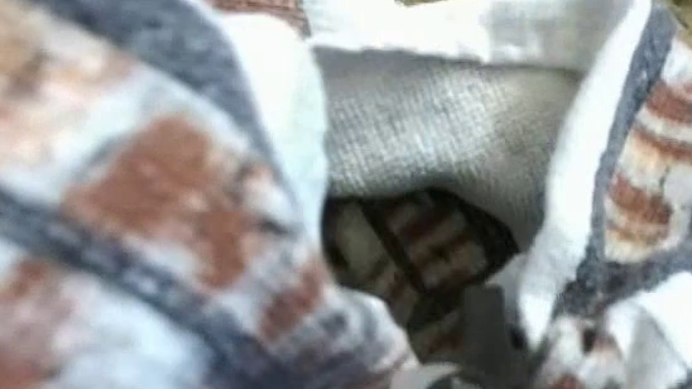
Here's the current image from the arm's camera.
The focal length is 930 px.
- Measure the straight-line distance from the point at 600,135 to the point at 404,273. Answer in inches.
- 3.9 in
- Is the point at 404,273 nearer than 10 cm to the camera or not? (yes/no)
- no
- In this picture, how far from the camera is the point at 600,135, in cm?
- 16.6 cm
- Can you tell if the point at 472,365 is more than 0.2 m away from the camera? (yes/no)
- no
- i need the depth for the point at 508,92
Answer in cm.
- 19.2 cm
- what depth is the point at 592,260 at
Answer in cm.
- 15.5 cm
